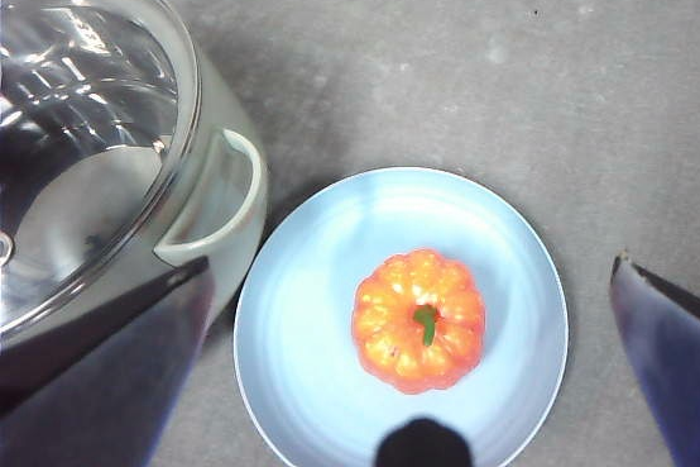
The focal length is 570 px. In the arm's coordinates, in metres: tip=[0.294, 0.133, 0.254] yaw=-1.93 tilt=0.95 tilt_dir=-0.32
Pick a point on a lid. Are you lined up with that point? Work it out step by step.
Lid: pixel (99, 93)
Where the gripper would land if lowered straight down: (429, 429)
Offset right in the picture ≈ -0.220 m
Offset up in the picture ≈ 0.196 m
Picture right, in the arm's axes = (cos(yaw), sin(yaw)) = (cos(-1.93), sin(-1.93)) = (-0.352, -0.936)
Picture up, in the arm's axes = (-sin(yaw), cos(yaw)) = (0.936, -0.352)
Move = offset right × picture right + offset up × picture up = -0.220 × (-0.352, -0.936) + 0.196 × (0.936, -0.352) = (0.261, 0.137) m
Target = tip + move = (0.294, 0.133) + (0.261, 0.137) = (0.555, 0.270) m
Length of the move = √(0.261² + 0.137²) = 0.295 m
Lined up (within 0.02 m)? 0.295 ≥ 0.02, so no
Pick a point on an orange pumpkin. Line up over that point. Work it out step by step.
Orange pumpkin: pixel (420, 311)
Where the gripper would land if lowered straight down: (429, 429)
Offset right in the picture ≈ -0.004 m
Offset up in the picture ≈ 0.049 m
Picture right, in the arm's axes = (cos(yaw), sin(yaw)) = (cos(-1.93), sin(-1.93)) = (-0.352, -0.936)
Picture up, in the arm's axes = (-sin(yaw), cos(yaw)) = (0.936, -0.352)
Move = offset right × picture right + offset up × picture up = -0.004 × (-0.352, -0.936) + 0.049 × (0.936, -0.352) = (0.047, -0.014) m
Target = tip + move = (0.294, 0.133) + (0.047, -0.014) = (0.341, 0.119) m
Length of the move = √(0.047² + (-0.014)²) = 0.049 m
Lined up before the move (within 0.02 m)? 0.049 ≥ 0.02, so no
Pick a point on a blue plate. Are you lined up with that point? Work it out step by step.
Blue plate: pixel (319, 409)
Where the gripper would land if lowered straight down: (429, 429)
Offset right in the picture ≈ -0.066 m
Offset up in the picture ≈ 0.011 m
Picture right, in the arm's axes = (cos(yaw), sin(yaw)) = (cos(-1.93), sin(-1.93)) = (-0.352, -0.936)
Picture up, in the arm's axes = (-sin(yaw), cos(yaw)) = (0.936, -0.352)
Move = offset right × picture right + offset up × picture up = -0.066 × (-0.352, -0.936) + 0.011 × (0.936, -0.352) = (0.034, 0.058) m
Target = tip + move = (0.294, 0.133) + (0.034, 0.058) = (0.328, 0.191) m
Length of the move = √(0.034² + 0.058²) = 0.067 m
Lined up (within 0.02 m)? 0.067 ≥ 0.02, so no
